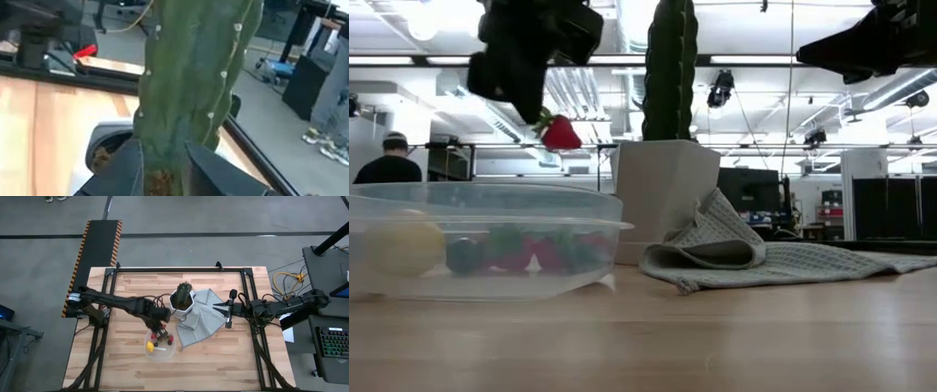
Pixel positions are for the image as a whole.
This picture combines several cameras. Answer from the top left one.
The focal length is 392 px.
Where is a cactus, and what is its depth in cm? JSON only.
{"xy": [214, 9], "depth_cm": 19.9}
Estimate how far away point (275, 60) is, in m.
4.615
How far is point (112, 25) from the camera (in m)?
4.481
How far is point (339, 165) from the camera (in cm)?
277.5
